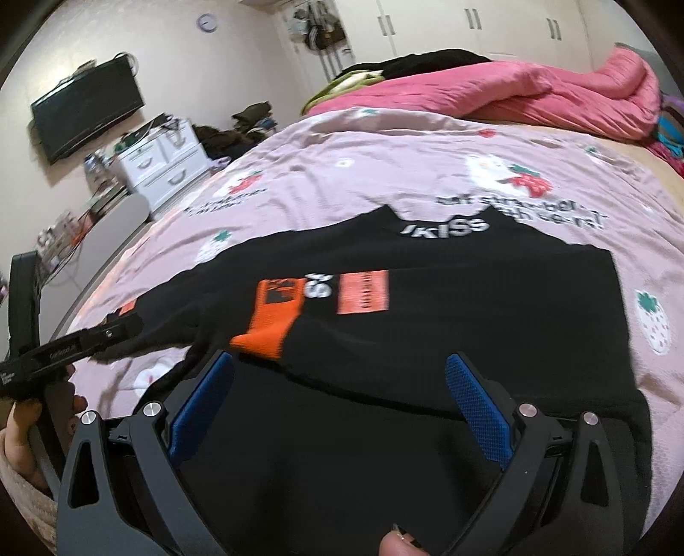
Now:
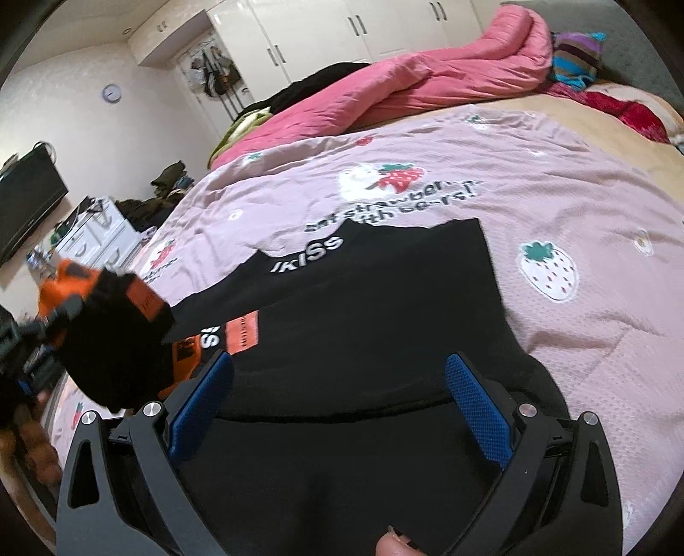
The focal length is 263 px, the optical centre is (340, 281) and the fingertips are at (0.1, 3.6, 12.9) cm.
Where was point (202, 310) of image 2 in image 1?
[303, 251]
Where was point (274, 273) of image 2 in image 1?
[405, 235]
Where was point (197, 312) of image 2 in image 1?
[295, 252]
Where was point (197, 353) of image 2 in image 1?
[297, 301]
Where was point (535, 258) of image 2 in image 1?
[644, 307]
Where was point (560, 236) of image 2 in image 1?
[662, 294]
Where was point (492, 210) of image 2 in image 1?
[617, 248]
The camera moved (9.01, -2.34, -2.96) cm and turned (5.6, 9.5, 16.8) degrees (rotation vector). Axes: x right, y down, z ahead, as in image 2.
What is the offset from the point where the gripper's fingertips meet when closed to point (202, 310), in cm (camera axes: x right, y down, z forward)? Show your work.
Same point in image 1: (303, 251)
Lens distortion: too large to triangulate
Estimated depth ≈ 31.0 cm
Right of the camera ≈ -18.1 cm
Down from the camera ≈ 3.8 cm
From the fingertips = (right, down, depth) - fingertips = (-18.1, 3.8, 31.0) - (0.1, 3.6, 12.9) = (-18.2, 0.2, 18.1) cm
Between the fingers? no
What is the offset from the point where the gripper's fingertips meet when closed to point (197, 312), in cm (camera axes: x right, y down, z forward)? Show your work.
Same point in image 1: (295, 252)
Lens distortion: too large to triangulate
Estimated depth ≈ 30.9 cm
Right of the camera ≈ -18.9 cm
Down from the camera ≈ 4.1 cm
From the fingertips = (right, down, depth) - fingertips = (-18.9, 4.1, 30.9) - (0.1, 3.6, 12.9) = (-19.0, 0.5, 18.0) cm
Between the fingers? no
